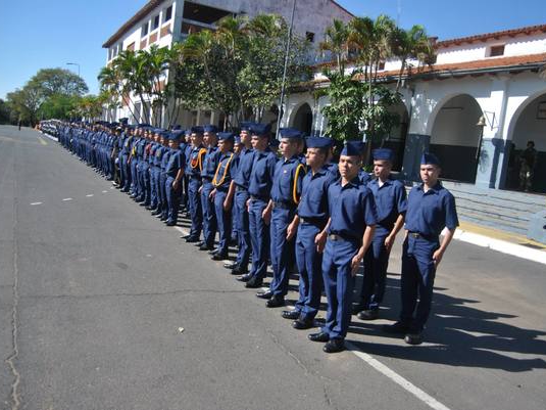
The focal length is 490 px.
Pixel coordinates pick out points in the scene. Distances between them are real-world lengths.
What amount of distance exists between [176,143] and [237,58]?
14.9 meters

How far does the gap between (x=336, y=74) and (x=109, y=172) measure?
30.0 ft

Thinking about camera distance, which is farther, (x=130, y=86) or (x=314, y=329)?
(x=130, y=86)

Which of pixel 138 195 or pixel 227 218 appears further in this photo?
pixel 138 195

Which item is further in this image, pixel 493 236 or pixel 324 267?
pixel 493 236

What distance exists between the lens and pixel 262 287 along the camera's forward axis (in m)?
6.23

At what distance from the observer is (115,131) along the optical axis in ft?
52.8

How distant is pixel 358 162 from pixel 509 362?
2407 millimetres

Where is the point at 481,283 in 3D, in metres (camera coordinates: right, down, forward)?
(3.34, 1.26, 7.79)

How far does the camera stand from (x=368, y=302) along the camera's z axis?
5.73 meters

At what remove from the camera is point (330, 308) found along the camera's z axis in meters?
4.59

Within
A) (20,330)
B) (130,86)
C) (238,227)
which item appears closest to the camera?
(20,330)

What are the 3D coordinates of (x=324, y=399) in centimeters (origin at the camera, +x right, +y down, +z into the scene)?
(37, 142, 356)

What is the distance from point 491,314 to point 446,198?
223cm

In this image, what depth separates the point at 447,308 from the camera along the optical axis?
20.7 feet

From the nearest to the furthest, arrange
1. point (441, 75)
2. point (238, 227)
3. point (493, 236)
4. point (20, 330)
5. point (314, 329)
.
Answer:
point (20, 330)
point (314, 329)
point (238, 227)
point (493, 236)
point (441, 75)

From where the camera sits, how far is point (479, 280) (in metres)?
8.00

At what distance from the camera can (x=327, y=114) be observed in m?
18.8

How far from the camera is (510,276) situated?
8.51 m

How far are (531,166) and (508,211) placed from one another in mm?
4420

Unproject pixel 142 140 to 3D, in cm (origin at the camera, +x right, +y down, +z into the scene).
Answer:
(-321, -158, 1201)

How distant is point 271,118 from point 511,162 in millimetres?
17011

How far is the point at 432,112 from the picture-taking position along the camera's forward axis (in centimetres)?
1846
